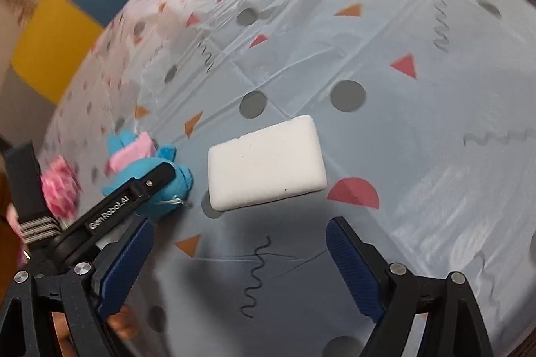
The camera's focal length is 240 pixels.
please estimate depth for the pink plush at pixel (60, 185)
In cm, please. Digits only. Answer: 35.2
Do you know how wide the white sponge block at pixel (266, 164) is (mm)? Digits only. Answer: 59
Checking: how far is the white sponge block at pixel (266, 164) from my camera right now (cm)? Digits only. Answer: 17.8
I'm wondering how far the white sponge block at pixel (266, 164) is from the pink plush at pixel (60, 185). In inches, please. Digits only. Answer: 15.5
